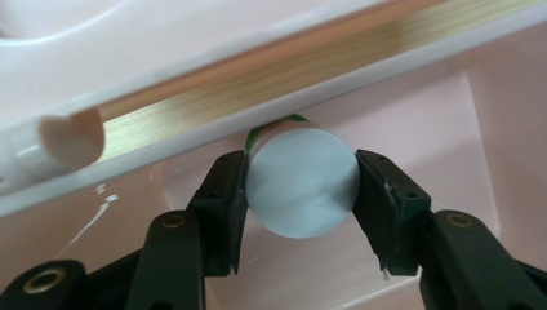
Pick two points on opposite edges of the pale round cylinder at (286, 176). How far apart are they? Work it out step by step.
Physical size ≈ 3.8 cm
Endpoints: (247, 176), (359, 176)
Size in the image = 359 − 247 = 112 px
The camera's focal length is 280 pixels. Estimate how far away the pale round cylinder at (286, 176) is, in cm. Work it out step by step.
Distance = focal length × physical size / size in the image = 280 × 3.8 / 112 = 9.5 cm
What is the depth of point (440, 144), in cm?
18.2
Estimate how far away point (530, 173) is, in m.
0.162
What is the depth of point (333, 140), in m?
0.092
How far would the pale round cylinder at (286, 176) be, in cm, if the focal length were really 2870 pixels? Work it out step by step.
Distance = focal length × physical size / size in the image = 2870 × 3.8 / 112 = 97.4 cm
